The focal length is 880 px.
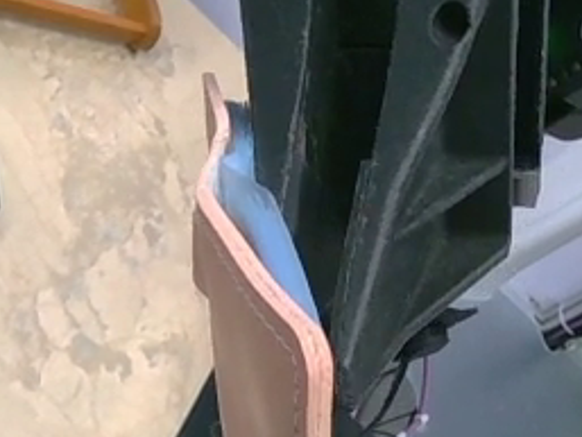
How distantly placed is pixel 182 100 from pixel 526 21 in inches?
24.10

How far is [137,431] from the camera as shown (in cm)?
59.6

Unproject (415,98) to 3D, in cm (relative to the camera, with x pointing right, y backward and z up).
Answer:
(2.5, -18.1, 2.4)

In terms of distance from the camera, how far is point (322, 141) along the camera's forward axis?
0.647ft

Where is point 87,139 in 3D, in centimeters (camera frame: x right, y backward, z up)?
(-15.7, -70.9, 6.0)

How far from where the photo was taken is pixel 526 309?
1.002 metres

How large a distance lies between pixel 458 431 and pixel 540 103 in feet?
2.072

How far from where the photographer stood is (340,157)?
204 mm

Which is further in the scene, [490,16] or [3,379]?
[3,379]

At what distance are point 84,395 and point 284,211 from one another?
17.51 inches

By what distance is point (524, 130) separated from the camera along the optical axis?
0.750ft

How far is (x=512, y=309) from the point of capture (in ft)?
3.229

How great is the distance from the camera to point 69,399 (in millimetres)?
577

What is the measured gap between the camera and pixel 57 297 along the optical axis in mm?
612

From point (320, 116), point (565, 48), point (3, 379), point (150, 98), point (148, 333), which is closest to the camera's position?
point (320, 116)

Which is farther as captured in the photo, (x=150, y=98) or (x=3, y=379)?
(x=150, y=98)

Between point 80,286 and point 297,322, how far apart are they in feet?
1.725

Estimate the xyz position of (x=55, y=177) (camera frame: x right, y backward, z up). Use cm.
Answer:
(-17.2, -66.7, 2.8)

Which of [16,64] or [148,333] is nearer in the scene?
[148,333]

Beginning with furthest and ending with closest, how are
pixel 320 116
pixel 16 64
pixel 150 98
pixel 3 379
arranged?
1. pixel 150 98
2. pixel 16 64
3. pixel 3 379
4. pixel 320 116

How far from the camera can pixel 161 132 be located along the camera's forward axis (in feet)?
2.526

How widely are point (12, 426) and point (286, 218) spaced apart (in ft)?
1.377
